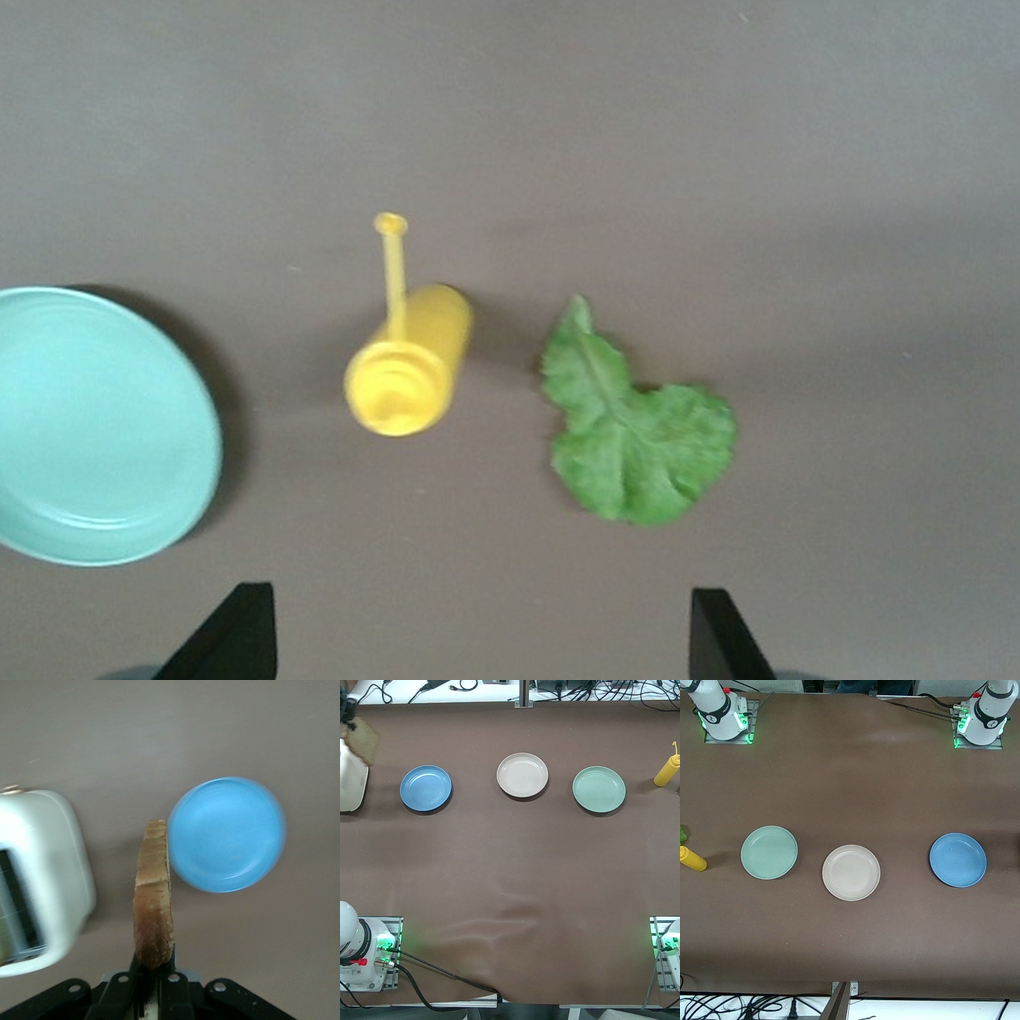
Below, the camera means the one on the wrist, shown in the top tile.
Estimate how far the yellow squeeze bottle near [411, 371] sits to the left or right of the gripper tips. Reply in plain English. The left/right gap between the gripper fingers and the yellow squeeze bottle near [411, 371] measures 1.7 inches to the left.
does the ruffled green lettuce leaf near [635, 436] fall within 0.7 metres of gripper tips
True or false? True.
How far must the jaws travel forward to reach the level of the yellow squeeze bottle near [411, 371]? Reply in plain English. Counting only the direction the gripper points, the yellow squeeze bottle near [411, 371] is ahead of the jaw tips by 6.5 inches.
